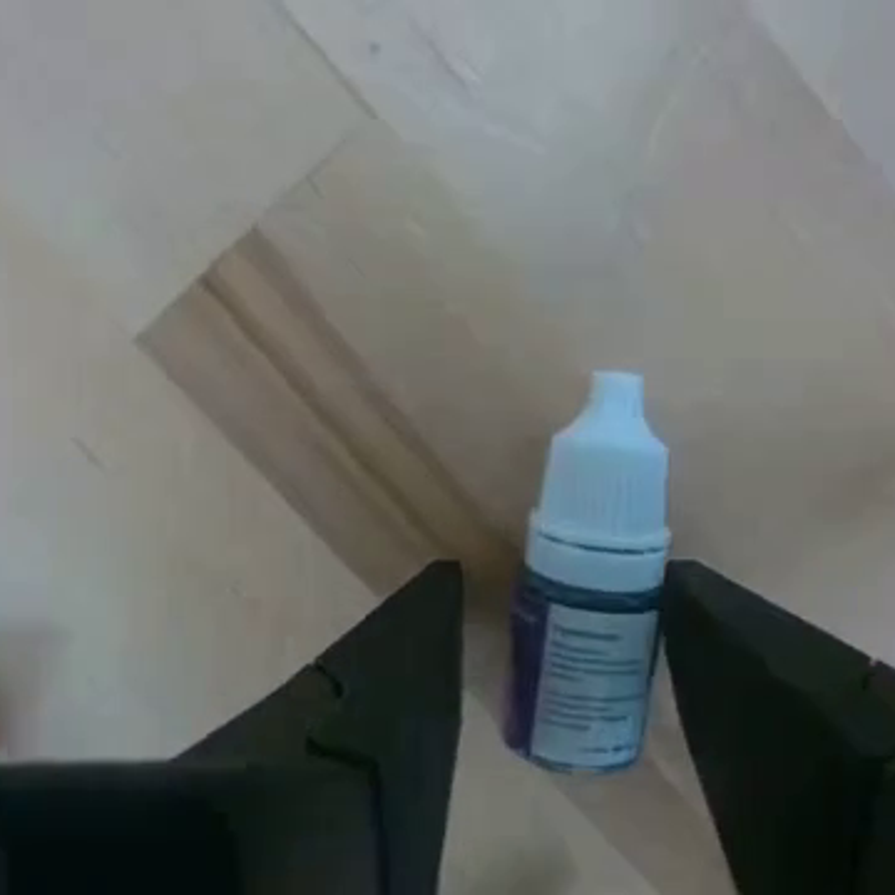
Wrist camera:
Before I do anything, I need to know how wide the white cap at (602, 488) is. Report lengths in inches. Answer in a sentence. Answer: The white cap at (602, 488) measures 0.6 in across.
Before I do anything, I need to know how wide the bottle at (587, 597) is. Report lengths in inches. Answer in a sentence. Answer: The bottle at (587, 597) measures 0.7 in across.
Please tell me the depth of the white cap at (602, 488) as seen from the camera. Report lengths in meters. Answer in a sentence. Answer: The camera is separated from the white cap at (602, 488) by 0.098 m.
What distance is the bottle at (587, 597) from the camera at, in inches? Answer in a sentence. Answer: Seen from the camera, the bottle at (587, 597) lies at a depth of 3.8 in.
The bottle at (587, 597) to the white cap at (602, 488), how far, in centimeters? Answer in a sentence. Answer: The distance separating the bottle at (587, 597) and the white cap at (602, 488) is roughly 1.3 cm.
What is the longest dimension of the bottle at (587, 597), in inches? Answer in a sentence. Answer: The longest visible dimension of the bottle at (587, 597) is 2.0 in.
